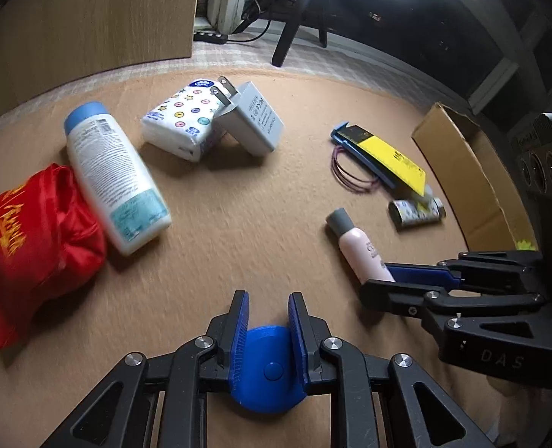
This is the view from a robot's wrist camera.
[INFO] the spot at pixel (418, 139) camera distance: 261 millimeters.
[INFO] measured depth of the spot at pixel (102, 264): 115 millimeters.
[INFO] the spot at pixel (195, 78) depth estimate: 214 millimeters.
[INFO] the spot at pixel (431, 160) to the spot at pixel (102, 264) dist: 355 millimeters.
